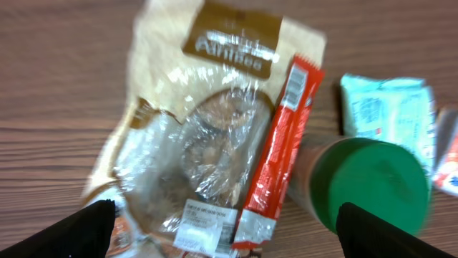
Would the red stick pack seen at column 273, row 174 remain out ahead of the end effector after it moves 200 millimetres forward? Yes or no?
Answer:
no
Would you say the red stick pack is left or right of the gripper?
Answer:
right
Estimate the straight-line distance from the gripper tips to the green-lidded jar. I need it in mm. A rough figure will do.
Answer:
87 millimetres
tool tip to the teal packet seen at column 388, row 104, in tool frame
I need it in mm. A rough figure will do.
Answer:
right 136 millimetres; up 8 millimetres; forward 115 millimetres
